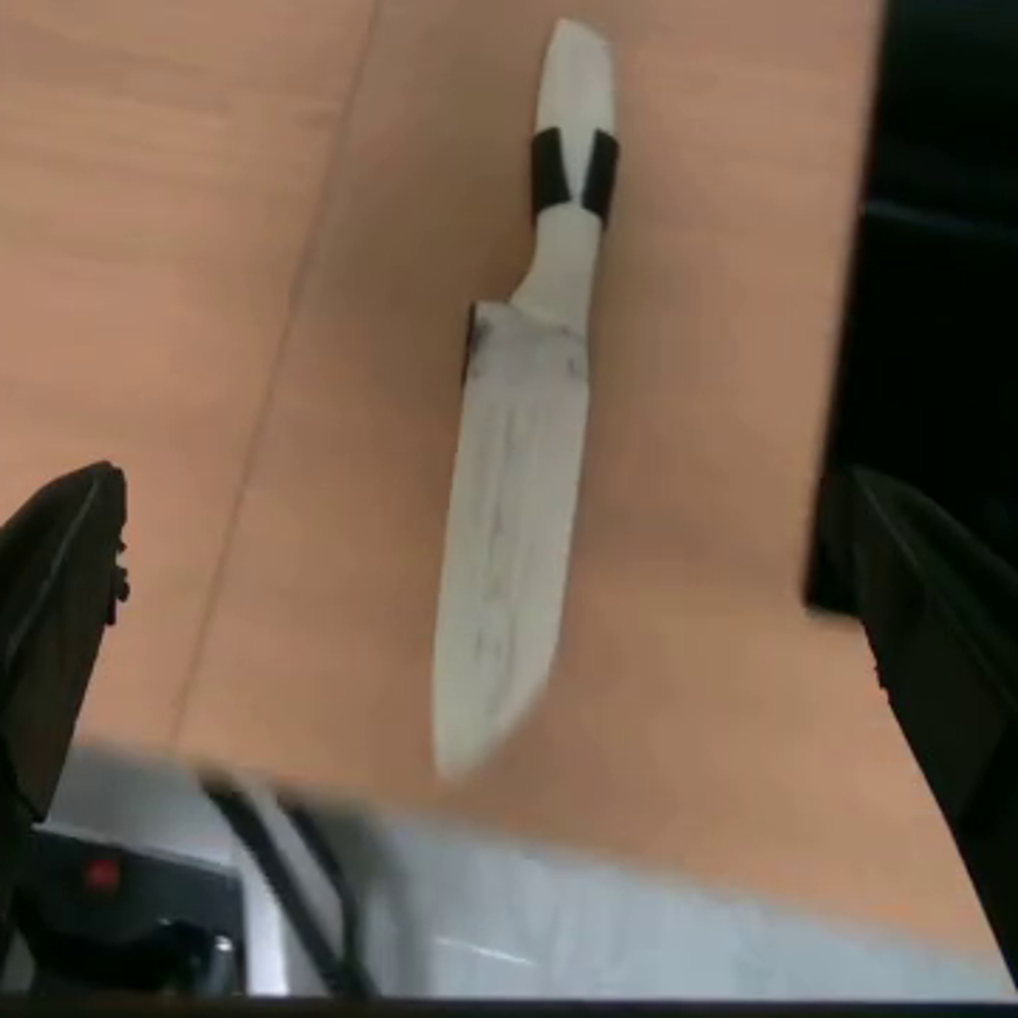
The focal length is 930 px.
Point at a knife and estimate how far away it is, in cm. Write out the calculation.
Pixel: (521, 482)
Opposite edges: (461, 393), (590, 408)
Size in pixels = sqrt((590 - 461)^2 + (408 - 393)^2) = 130 px
Physical size: about 4.7 cm
Distance from the camera = focal length * physical size / size in pixels = 930 * 4.7 / 130 = 33.6 cm
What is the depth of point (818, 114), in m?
0.36
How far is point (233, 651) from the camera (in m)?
0.32
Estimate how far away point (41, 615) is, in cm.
9.4
